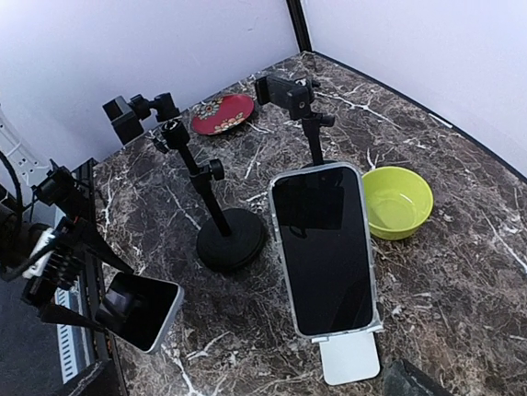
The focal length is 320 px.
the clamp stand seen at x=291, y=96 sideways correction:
0.043 metres right
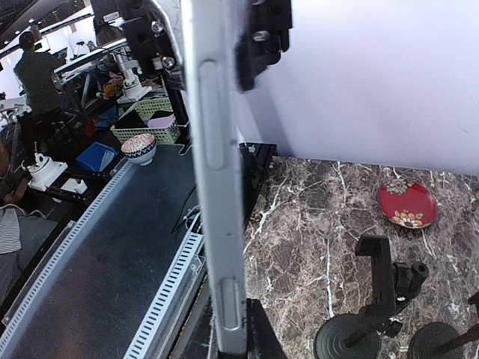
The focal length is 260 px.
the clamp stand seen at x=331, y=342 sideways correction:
0.159 metres right
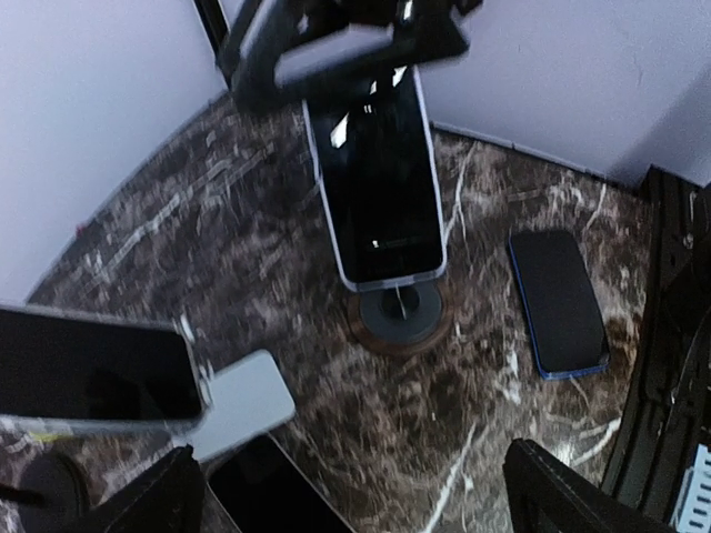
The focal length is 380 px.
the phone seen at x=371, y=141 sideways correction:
0.012 metres right
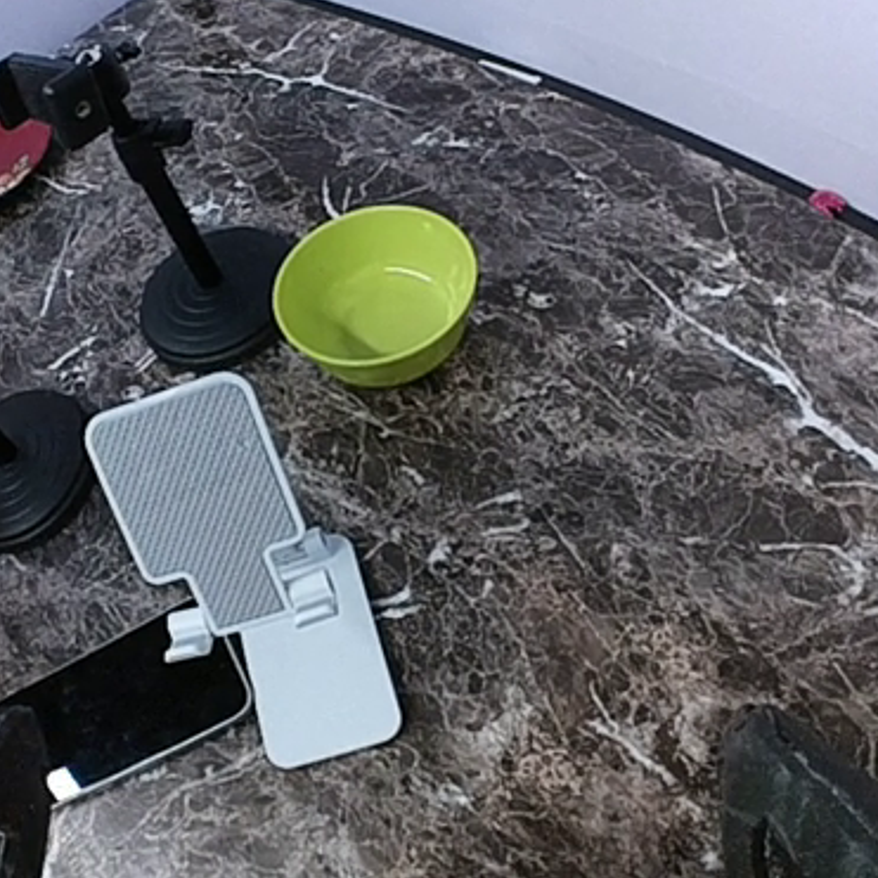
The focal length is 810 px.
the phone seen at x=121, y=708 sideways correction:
0.130 metres left
